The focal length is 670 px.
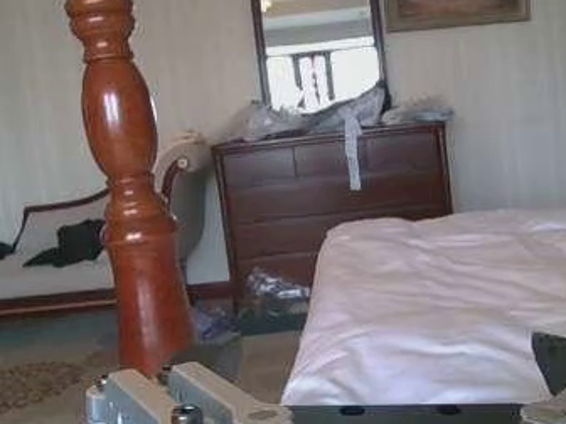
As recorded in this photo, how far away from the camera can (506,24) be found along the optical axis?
11.896ft

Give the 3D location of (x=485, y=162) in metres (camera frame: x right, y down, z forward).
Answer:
(1.178, -0.288, 3.744)

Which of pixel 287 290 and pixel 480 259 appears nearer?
pixel 480 259

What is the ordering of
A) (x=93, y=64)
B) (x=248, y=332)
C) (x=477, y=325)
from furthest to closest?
(x=248, y=332) > (x=477, y=325) > (x=93, y=64)

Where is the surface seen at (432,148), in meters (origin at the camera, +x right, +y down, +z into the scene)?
(0.751, -0.318, 3.272)

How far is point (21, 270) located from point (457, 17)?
2653 millimetres

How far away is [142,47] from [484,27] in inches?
76.63

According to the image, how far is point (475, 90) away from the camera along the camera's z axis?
369.5 cm

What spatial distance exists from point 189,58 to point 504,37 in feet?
5.890

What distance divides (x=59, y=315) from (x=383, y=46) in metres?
2.244

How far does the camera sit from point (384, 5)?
3663 mm

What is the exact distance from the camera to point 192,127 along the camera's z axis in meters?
3.869

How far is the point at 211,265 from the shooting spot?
3973 millimetres

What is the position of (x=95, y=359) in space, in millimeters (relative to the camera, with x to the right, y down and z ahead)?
(-836, 662, 3097)

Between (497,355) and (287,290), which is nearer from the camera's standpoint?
(497,355)

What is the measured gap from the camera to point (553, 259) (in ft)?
3.989

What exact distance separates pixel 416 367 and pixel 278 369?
1.920 metres

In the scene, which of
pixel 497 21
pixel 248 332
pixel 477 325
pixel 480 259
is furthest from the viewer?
pixel 497 21

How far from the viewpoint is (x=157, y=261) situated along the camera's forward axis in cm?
79.5

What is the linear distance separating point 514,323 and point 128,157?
1.755 ft

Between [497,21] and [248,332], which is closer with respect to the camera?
[248,332]

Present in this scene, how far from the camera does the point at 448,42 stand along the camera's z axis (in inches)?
144.64

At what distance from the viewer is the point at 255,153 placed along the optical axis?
11.022 feet
